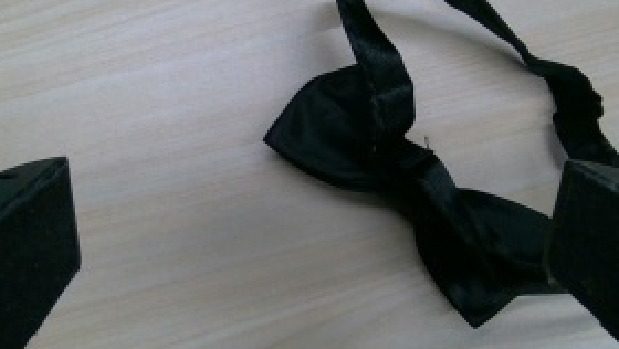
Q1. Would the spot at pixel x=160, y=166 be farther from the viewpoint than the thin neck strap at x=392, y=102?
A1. Yes

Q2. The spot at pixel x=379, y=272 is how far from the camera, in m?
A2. 0.17 m

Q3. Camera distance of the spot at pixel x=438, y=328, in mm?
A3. 168 mm

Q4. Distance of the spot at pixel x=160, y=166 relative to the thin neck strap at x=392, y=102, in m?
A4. 0.09 m

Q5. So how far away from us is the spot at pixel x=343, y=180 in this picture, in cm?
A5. 17 cm

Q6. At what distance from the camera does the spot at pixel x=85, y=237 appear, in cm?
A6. 17 cm

